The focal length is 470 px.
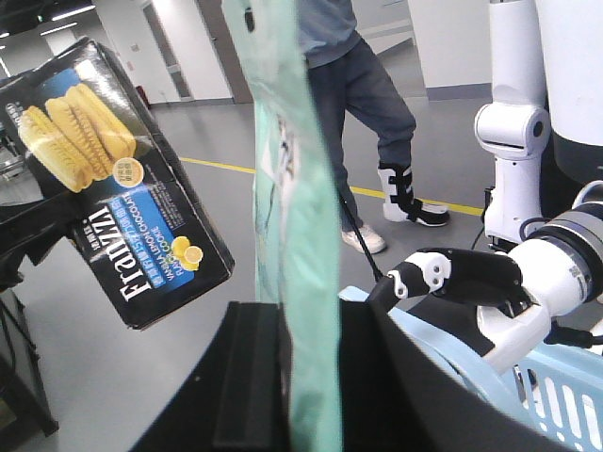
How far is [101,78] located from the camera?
1.053 ft

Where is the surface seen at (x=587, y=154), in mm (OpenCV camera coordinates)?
(259, -48, 428)

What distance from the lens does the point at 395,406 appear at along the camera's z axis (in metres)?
0.082

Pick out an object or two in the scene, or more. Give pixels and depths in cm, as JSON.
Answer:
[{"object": "basket", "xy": [565, 400], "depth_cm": 37.7}, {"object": "mint-green pouch", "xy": [297, 236], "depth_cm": 8.0}]

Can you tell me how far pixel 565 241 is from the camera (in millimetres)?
347

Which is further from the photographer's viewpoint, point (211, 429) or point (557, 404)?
point (557, 404)

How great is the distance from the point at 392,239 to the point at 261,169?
6.342 feet

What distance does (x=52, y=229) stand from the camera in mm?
330

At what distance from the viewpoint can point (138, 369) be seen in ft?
5.786

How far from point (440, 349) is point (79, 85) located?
31.1cm

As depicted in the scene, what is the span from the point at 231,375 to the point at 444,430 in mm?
36

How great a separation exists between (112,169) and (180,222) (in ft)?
0.196

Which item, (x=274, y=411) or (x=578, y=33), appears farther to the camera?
(x=578, y=33)

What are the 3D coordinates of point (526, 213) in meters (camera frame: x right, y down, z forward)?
(0.296, 0.007, 0.620)

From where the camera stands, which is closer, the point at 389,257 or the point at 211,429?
the point at 211,429

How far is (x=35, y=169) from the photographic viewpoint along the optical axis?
32.1 cm

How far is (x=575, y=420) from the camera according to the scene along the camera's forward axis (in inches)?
14.62

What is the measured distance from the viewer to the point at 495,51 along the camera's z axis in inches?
24.42
